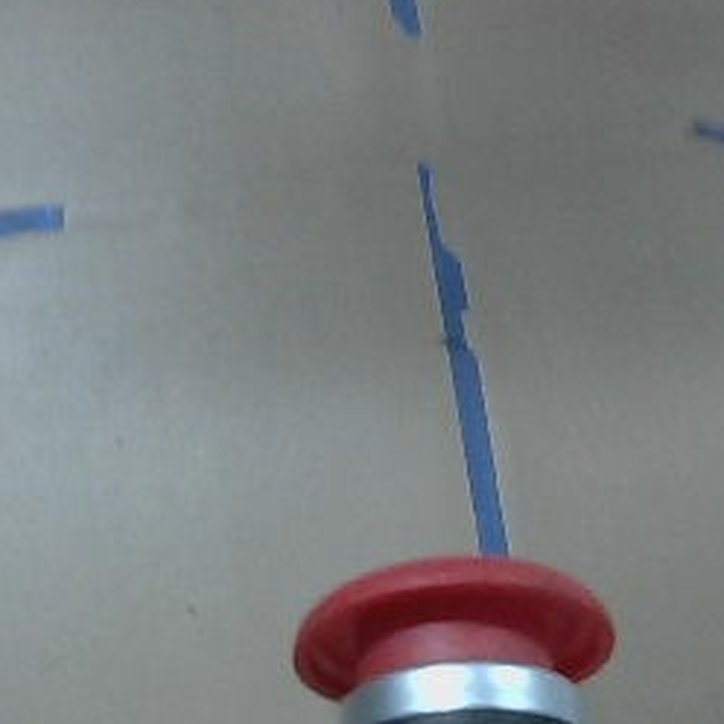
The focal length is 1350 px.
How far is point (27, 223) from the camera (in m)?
0.494
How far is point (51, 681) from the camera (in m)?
0.468
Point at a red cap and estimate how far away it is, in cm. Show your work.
Location: (439, 608)
Endpoints: (299, 632), (605, 613)
Span in pixels = sqrt((605 - 299)^2 + (632 - 613)^2) = 307 px
True span ≈ 3.8 cm
Distance = focal length * true span / span in pixels = 1350 * 3.8 / 307 = 16.7 cm
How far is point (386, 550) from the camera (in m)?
0.479
